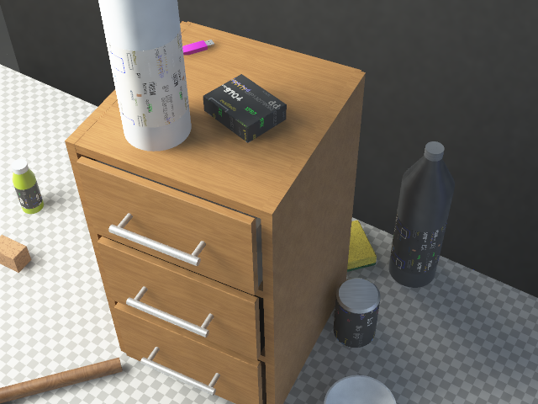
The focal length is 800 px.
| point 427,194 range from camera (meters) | 1.30 |
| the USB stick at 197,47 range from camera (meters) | 1.16 |
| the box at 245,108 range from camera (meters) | 1.03 |
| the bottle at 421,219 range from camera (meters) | 1.34 |
